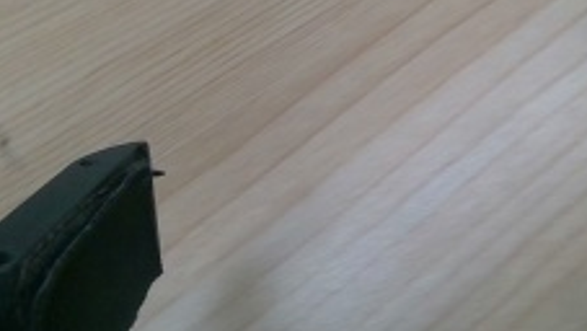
**Compare the depth of the surface at (x=583, y=241) and the surface at (x=71, y=267); which is closer to the camera?**
surface at (x=71, y=267)

**How far is the surface at (x=128, y=86) from me, looking through this camera? Measure in meters. Just the number.**
0.153

**Which of the surface at (x=306, y=9) or the surface at (x=205, y=311) is the shorter distance from the camera?**
surface at (x=205, y=311)

